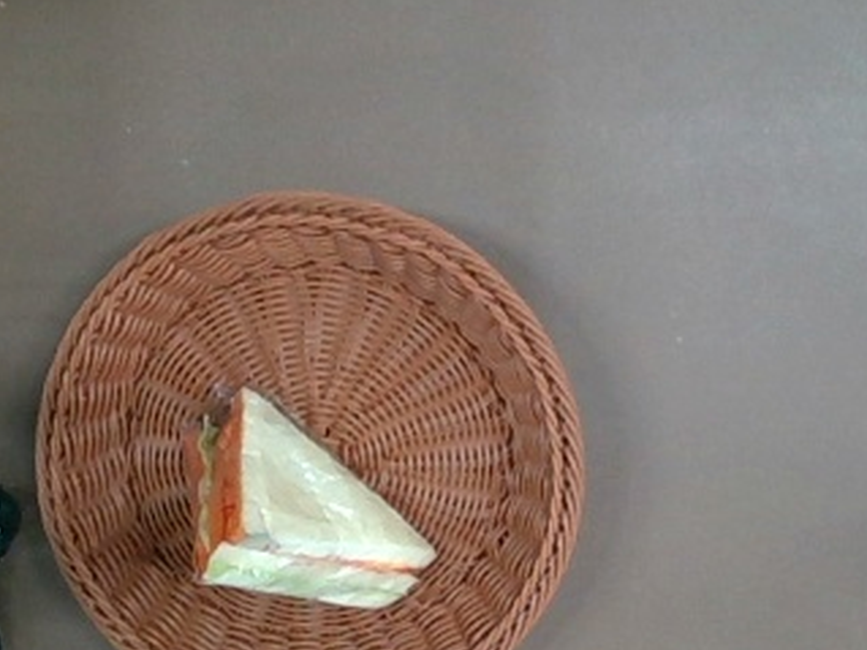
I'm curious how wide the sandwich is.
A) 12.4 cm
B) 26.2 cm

A)

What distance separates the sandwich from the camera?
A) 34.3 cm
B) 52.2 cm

B)

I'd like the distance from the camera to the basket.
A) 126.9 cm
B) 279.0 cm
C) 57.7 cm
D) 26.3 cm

C)

